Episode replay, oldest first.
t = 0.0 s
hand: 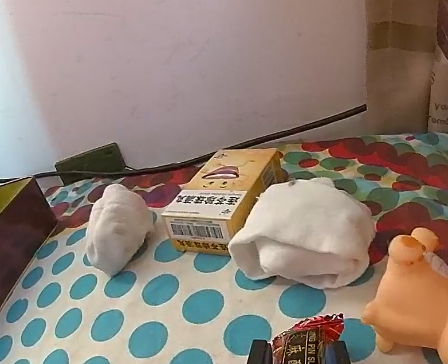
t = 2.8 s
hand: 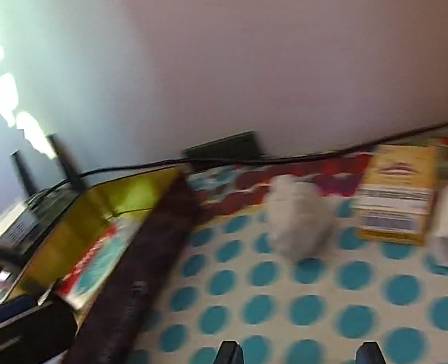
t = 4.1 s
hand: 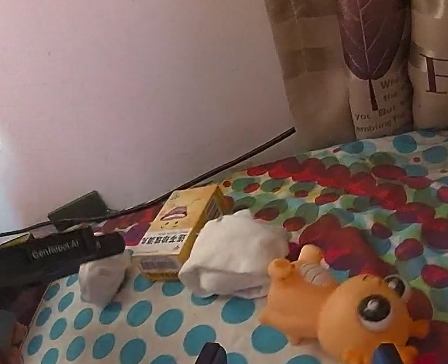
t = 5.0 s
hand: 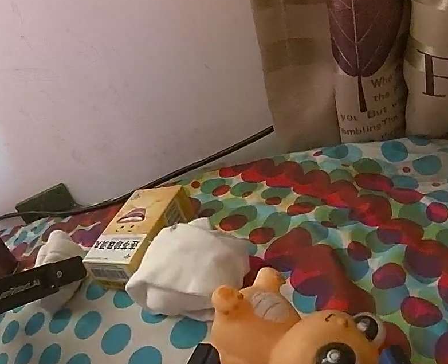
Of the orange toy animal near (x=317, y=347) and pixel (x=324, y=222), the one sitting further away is pixel (x=324, y=222).
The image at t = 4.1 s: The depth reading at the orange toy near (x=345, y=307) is 0.139 metres.
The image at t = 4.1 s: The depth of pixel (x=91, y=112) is 0.379 metres.
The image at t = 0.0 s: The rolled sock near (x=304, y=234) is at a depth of 0.157 metres.
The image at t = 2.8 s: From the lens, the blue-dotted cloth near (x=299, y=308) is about 0.209 metres away.
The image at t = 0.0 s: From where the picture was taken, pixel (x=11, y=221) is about 0.266 metres away.
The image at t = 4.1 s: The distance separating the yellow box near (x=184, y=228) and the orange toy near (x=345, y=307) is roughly 0.159 metres.
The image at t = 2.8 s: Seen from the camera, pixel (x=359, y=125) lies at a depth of 0.340 metres.
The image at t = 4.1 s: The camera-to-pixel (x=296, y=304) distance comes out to 0.156 metres.
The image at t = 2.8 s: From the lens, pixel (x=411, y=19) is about 0.263 metres away.
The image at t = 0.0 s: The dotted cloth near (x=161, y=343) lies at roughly 0.167 metres from the camera.
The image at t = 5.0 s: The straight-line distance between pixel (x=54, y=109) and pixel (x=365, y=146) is 0.315 metres.
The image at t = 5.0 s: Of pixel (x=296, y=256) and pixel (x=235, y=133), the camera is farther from pixel (x=235, y=133).
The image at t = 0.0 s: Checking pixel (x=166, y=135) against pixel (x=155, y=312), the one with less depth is pixel (x=155, y=312).
